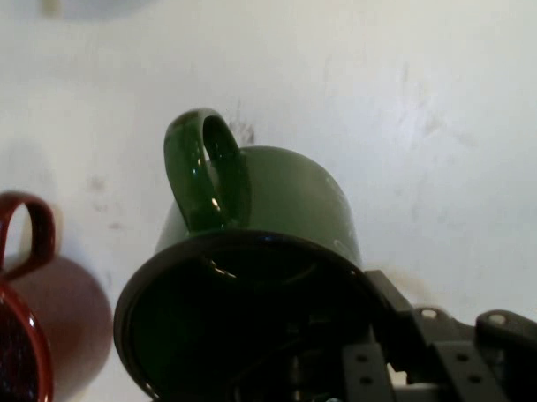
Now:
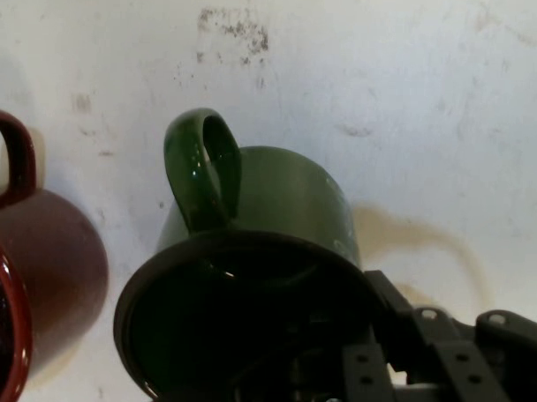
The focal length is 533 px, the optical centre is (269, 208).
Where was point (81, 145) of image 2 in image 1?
[95, 217]
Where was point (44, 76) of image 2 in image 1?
[67, 160]
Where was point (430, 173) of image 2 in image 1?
[389, 248]
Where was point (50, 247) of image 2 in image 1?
[67, 307]
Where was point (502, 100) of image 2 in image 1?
[448, 190]
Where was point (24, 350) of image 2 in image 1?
[46, 396]
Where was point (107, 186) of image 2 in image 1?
[115, 253]
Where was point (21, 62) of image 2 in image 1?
[48, 147]
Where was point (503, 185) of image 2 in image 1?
[450, 260]
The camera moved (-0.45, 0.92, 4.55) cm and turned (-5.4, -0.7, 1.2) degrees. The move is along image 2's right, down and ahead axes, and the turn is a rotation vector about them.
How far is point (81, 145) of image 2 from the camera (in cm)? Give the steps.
Same point in image 1: (95, 217)
Lens distortion: small
Corrected for the turn = (95, 217) rotated by (5.4, 0.7, -1.2) degrees = (101, 170)
Disparity in y = 170 - 145 = 25 px
Pixels from centre = 170 - 208 = -38 px
Depth = (focal length × move down - pixels from centre × move ahead) / disparity = (533 × 0.92 - (-38) × 4.55) / 25 = (490.36 - (-172.9)) / 25 = 663.26 / 25 = 26.5 cm
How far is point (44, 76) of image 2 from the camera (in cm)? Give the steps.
Same point in image 1: (67, 160)
Lens distortion: small
Corrected for the turn = (67, 160) rotated by (5.4, 0.7, -1.2) degrees = (70, 113)
Disparity in y = 113 - 76 = 37 px
Pixels from centre = 113 - 208 = -95 px
Depth = (focal length × move down - pixels from centre × move ahead) / disparity = (533 × 0.92 - (-95) × 4.55) / 37 = (490.36 - (-432.25)) / 37 = 922.61 / 37 = 24.9 cm
